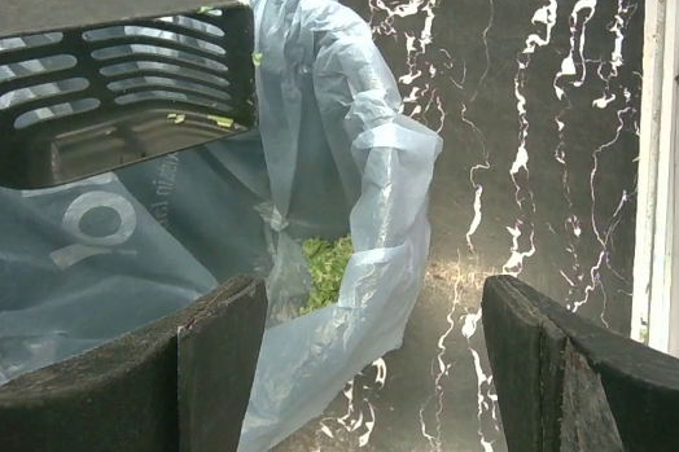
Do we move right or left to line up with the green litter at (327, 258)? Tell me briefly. To line up with the green litter at (327, 258), the gripper must shift left.
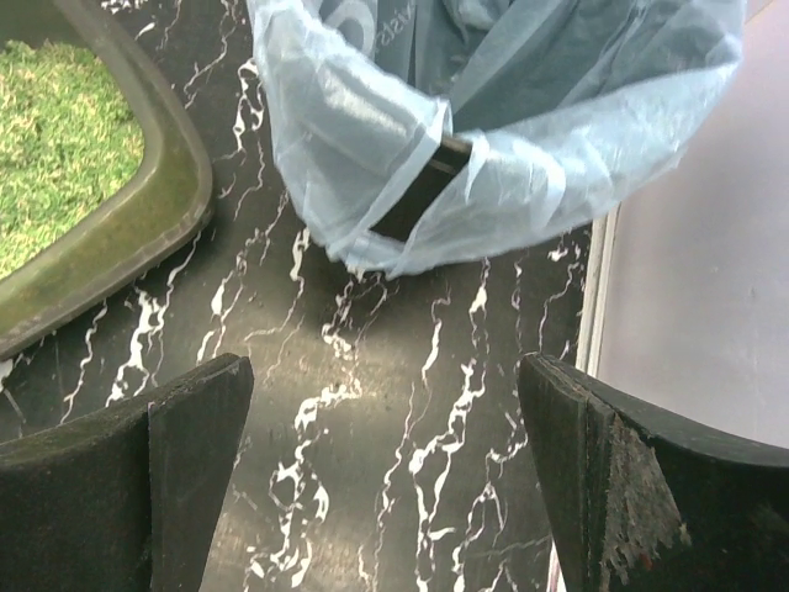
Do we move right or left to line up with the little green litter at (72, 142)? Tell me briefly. To line up with the little green litter at (72, 142), the gripper must shift left.
